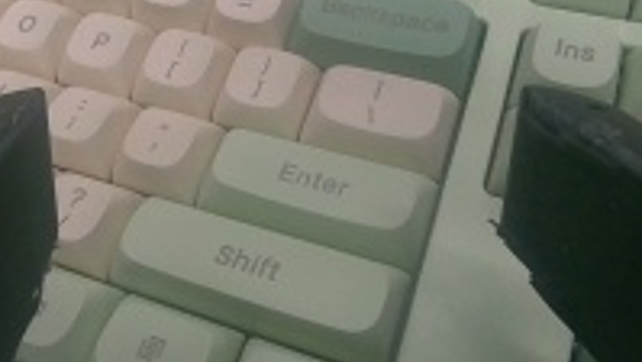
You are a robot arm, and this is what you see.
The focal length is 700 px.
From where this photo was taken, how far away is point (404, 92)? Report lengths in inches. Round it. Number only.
5
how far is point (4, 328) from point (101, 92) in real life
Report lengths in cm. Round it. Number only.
8
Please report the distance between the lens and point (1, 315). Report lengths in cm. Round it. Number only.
7
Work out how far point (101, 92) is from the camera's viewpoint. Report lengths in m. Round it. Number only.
0.14
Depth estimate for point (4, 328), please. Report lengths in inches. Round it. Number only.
3
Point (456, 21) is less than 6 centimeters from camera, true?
No
